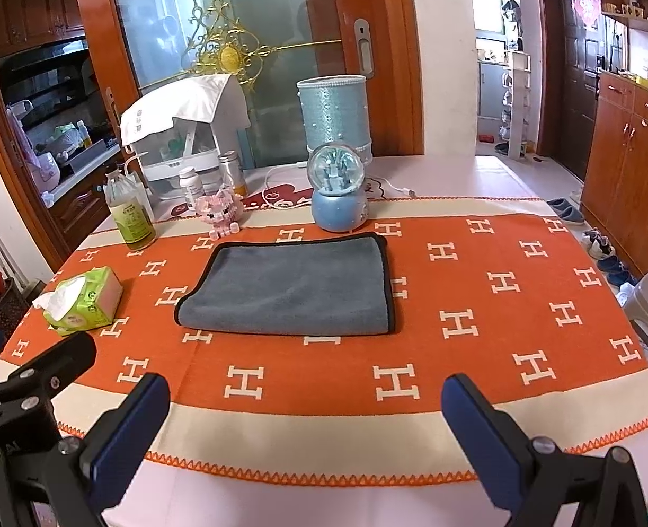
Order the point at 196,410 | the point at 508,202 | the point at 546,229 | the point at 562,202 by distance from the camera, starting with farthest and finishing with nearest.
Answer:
1. the point at 562,202
2. the point at 508,202
3. the point at 546,229
4. the point at 196,410

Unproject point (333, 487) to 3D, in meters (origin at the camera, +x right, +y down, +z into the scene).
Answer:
(0.011, 0.208, 0.250)

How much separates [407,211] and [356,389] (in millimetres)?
379

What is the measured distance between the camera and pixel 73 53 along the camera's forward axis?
4.475 feet

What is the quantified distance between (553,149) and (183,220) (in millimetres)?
3446

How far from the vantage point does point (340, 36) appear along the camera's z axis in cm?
68.0

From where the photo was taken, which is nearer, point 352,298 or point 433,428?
point 433,428

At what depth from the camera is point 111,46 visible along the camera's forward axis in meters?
0.647

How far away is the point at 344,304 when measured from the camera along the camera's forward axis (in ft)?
1.370

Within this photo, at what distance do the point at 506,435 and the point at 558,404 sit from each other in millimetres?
308

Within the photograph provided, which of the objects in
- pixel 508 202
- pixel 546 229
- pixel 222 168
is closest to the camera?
pixel 546 229

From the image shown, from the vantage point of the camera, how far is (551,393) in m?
0.282

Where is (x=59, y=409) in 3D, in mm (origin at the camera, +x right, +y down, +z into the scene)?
(-386, 210, 320)

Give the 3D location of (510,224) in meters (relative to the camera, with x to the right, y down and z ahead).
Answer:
(0.353, -0.078, 0.538)

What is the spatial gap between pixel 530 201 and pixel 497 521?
616 mm

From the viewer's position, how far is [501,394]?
0.975ft

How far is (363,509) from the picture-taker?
229 mm

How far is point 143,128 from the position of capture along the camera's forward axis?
2.159ft

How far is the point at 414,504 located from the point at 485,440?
0.222 m

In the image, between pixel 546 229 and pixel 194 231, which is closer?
pixel 546 229

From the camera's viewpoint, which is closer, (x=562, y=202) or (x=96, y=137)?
(x=96, y=137)

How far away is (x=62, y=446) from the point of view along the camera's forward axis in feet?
0.188

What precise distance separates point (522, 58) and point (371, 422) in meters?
3.204
